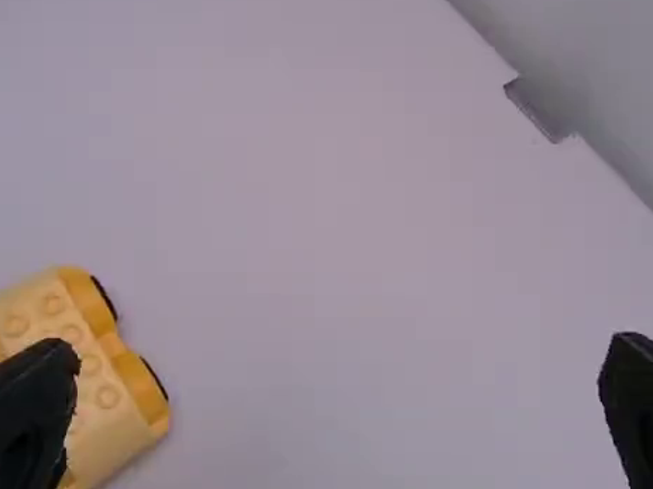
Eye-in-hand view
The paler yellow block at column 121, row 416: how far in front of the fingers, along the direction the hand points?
3.6 inches

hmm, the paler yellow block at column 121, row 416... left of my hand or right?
left

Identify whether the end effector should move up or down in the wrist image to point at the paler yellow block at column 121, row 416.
down

